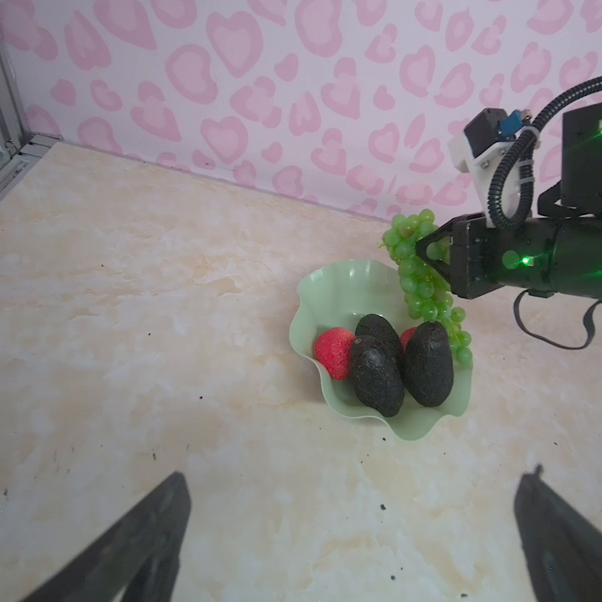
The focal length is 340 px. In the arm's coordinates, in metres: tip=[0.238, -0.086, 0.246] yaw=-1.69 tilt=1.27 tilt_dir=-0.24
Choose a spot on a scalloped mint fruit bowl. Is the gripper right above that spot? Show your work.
Scalloped mint fruit bowl: pixel (338, 281)
Where the gripper would land: (237, 601)
Error right in the image ~ 0.057 m
Error up in the image ~ 0.296 m
Image right, in the arm's axes = (cos(yaw), sin(yaw)) = (cos(-1.69), sin(-1.69)) = (-0.119, -0.993)
Image up, in the arm's axes = (-sin(yaw), cos(yaw)) = (0.993, -0.119)
Move = error right * image right + error up * image up = 0.057 * (-0.119, -0.993) + 0.296 * (0.993, -0.119) = (0.287, -0.092) m
Target = tip + move = (0.238, -0.086) + (0.287, -0.092) = (0.525, -0.178) m
Length of the move = sqrt(0.287**2 + (-0.092)**2) = 0.301 m
Lined up (within 0.02 m)? 0.301 >= 0.02, so no
